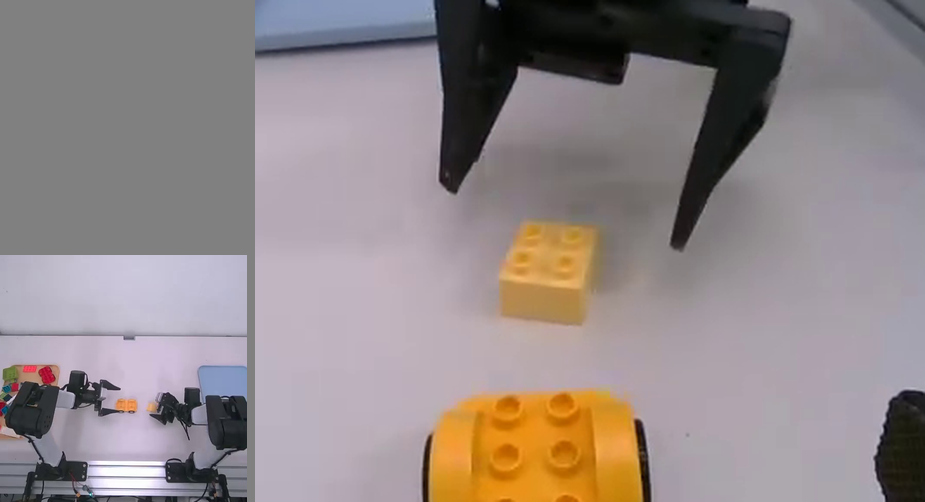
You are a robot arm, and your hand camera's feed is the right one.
check: width of the brick at (550, 270) < 0.061 m? Return a boolean.
Answer:
True
What's the camera's distance to the brick at (550, 270)? Tell me briefly.
Answer:
Looks like 0.250 m.
